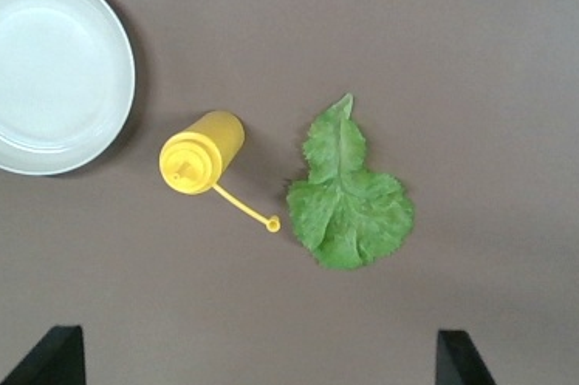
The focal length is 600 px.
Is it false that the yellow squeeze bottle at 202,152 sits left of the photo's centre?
no
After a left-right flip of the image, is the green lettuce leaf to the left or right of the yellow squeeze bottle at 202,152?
left
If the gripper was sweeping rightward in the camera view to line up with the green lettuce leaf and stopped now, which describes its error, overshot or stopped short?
stopped short
